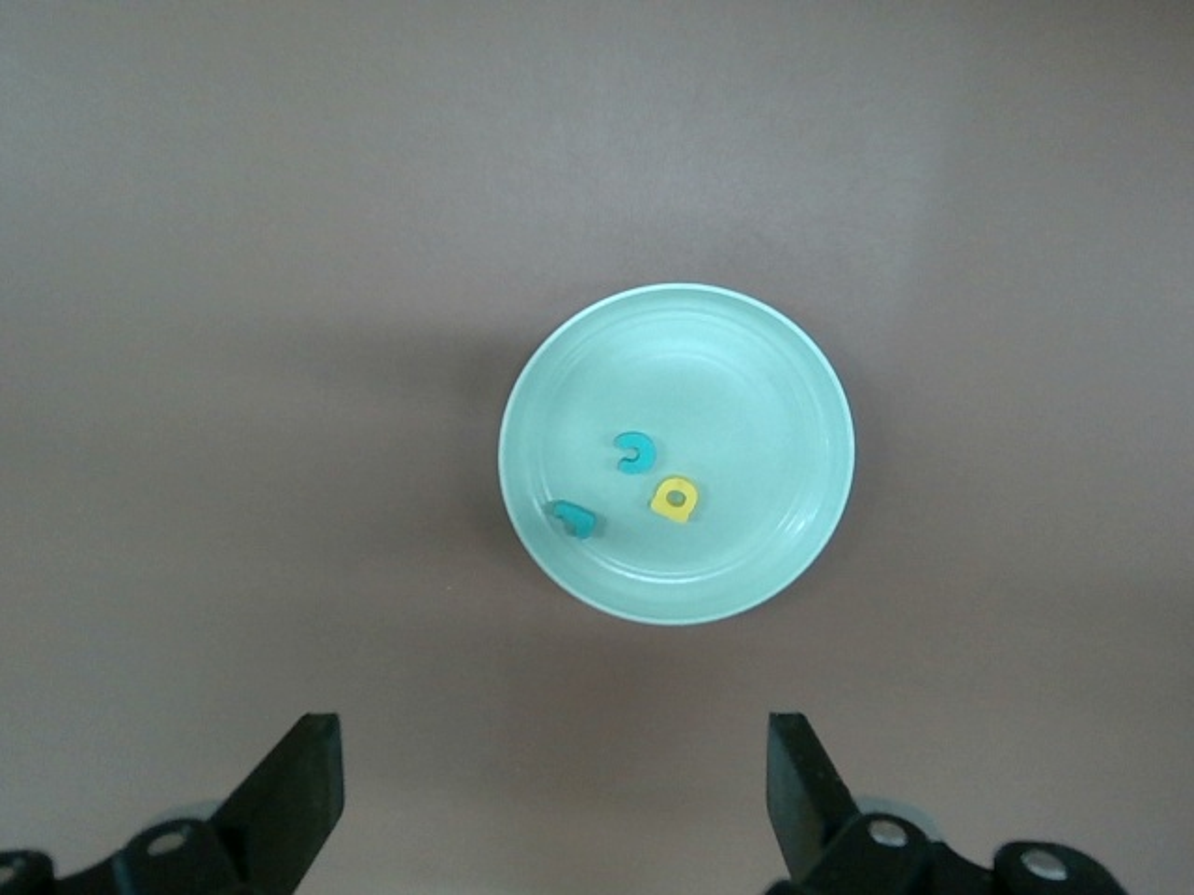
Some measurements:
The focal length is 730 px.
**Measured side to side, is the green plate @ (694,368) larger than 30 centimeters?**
No.

